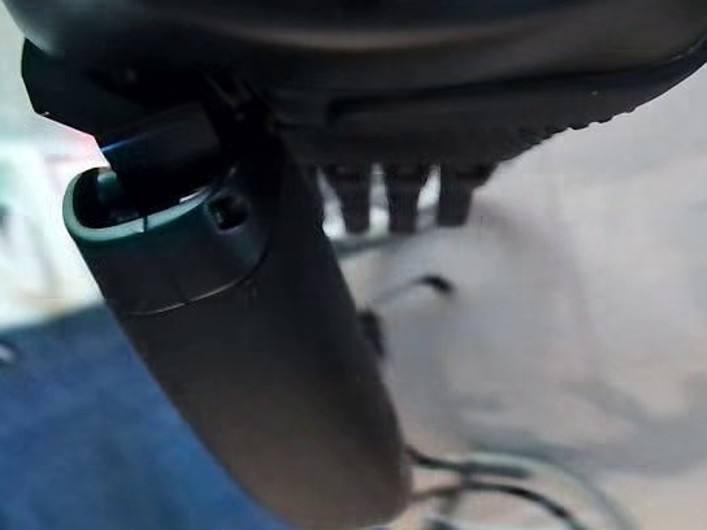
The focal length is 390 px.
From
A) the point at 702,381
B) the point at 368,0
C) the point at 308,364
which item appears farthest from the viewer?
the point at 702,381

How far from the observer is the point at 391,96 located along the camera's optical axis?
0.187 feet

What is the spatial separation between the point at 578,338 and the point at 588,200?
0.19 m

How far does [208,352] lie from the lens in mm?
61

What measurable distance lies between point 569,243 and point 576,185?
7.6 cm

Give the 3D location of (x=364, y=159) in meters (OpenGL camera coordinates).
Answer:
(0.002, 0.021, -0.080)

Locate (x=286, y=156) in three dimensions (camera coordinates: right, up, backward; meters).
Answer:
(-0.010, 0.017, -0.062)

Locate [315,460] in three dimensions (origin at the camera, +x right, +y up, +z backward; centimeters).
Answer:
(-0.8, -3.9, -7.5)

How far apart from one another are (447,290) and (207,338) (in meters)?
0.63

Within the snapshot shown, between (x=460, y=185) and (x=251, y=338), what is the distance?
3.28 inches

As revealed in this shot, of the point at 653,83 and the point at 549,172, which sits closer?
the point at 653,83

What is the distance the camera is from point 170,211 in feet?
0.18

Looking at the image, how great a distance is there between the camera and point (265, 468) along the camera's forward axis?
74 millimetres

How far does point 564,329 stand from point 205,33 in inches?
24.11

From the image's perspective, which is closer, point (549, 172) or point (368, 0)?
point (368, 0)

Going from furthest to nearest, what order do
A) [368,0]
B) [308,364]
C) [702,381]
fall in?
[702,381]
[308,364]
[368,0]

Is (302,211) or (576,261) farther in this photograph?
(576,261)

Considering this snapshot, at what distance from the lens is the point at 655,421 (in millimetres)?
499

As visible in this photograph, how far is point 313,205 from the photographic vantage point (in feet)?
0.23

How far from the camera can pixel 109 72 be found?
5.0 cm

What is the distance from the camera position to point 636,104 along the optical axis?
6.1 cm

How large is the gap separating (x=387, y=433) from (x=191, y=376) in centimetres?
4.3

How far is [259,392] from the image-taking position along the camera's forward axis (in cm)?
6.6
